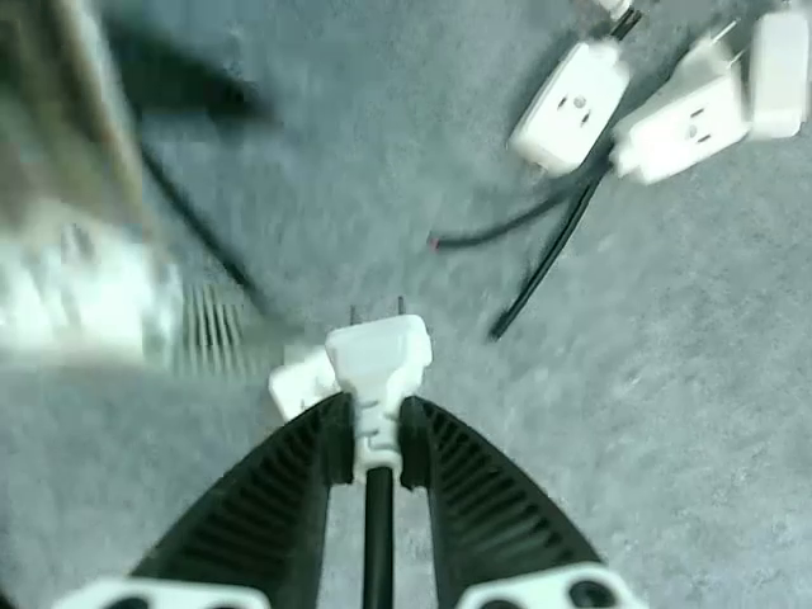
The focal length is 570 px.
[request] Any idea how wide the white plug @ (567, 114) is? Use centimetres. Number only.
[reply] 3.0
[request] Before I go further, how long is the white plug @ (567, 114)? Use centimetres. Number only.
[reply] 6.1
